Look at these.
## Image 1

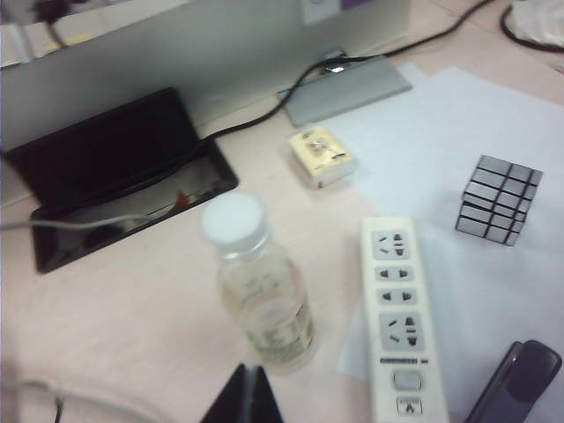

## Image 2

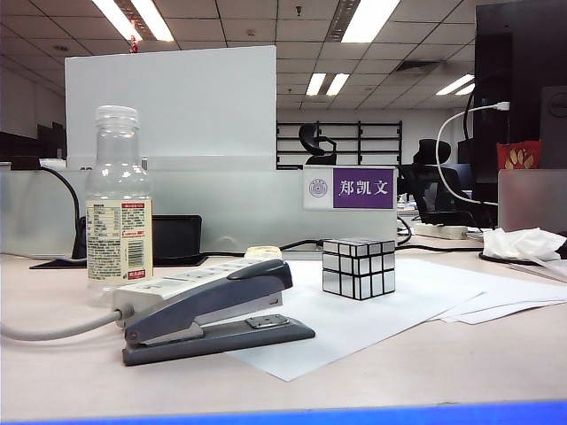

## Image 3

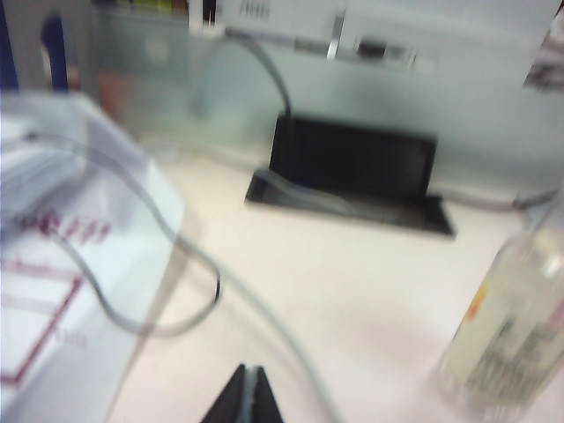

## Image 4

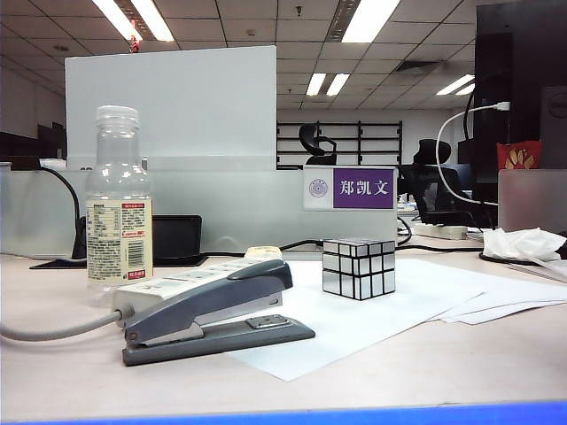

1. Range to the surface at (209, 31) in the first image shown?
About 51.7 cm from the camera.
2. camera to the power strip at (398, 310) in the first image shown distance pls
Roughly 35.0 cm.
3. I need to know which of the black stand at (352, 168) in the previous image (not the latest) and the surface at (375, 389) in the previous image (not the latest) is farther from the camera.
The black stand at (352, 168) in the previous image (not the latest) is further.
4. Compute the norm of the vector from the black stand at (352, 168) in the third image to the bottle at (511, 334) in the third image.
approx 35.7 cm
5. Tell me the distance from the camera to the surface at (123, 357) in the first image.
39.8 cm.
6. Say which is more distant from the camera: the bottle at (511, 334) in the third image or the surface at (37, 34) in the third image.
The surface at (37, 34) in the third image is more distant.
